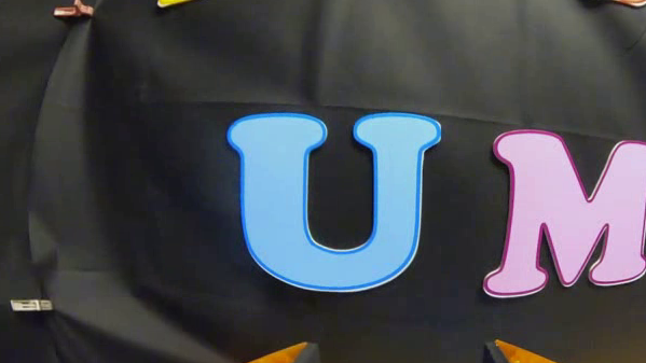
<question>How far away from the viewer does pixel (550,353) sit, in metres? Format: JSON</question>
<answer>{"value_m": 0.498}</answer>
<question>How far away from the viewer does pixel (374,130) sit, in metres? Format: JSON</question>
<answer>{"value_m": 0.490}</answer>
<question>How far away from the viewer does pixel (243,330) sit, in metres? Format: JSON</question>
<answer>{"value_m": 0.604}</answer>
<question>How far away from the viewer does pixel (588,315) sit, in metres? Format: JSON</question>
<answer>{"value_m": 0.470}</answer>
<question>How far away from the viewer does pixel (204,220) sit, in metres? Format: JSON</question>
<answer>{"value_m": 0.563}</answer>
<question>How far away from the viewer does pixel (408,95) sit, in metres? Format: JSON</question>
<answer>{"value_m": 0.483}</answer>
